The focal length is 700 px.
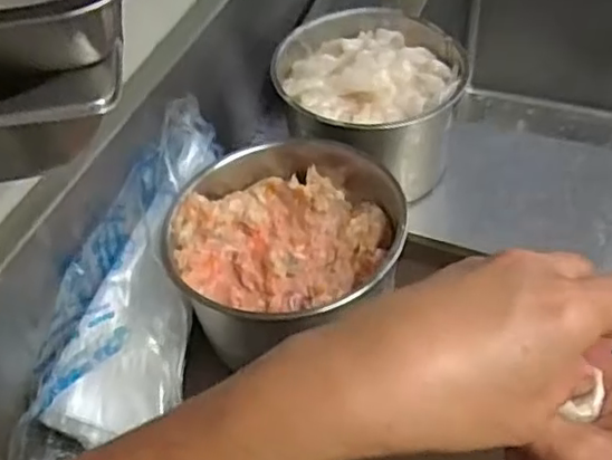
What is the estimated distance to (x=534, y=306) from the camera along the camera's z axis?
0.736ft

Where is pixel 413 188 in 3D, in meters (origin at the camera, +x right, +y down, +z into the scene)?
(0.101, -0.039, 0.656)

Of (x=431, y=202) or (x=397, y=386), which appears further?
(x=431, y=202)

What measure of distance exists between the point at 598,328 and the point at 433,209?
1.459 ft

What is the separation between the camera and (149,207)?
21.80 inches

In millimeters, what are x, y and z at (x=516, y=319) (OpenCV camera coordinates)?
(68, 29, 222)

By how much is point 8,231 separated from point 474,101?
1030 millimetres

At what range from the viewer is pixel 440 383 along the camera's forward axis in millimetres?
217

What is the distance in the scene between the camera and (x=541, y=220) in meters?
0.64

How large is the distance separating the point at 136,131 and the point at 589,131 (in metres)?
1.00

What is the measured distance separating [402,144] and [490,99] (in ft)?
2.49

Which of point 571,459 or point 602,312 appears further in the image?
point 571,459

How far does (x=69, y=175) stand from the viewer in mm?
503

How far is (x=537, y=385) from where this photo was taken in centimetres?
22.9

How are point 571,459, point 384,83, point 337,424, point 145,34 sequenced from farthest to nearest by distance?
point 384,83
point 145,34
point 571,459
point 337,424

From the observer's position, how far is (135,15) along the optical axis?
0.54m

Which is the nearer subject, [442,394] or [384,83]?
[442,394]

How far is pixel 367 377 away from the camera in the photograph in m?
0.22

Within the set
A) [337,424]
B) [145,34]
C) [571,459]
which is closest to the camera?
[337,424]

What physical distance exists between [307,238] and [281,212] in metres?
0.03

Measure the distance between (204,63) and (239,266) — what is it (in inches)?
9.96

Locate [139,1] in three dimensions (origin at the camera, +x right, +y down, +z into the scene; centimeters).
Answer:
(-12.6, -17.3, 54.0)

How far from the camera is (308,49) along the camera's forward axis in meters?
0.70
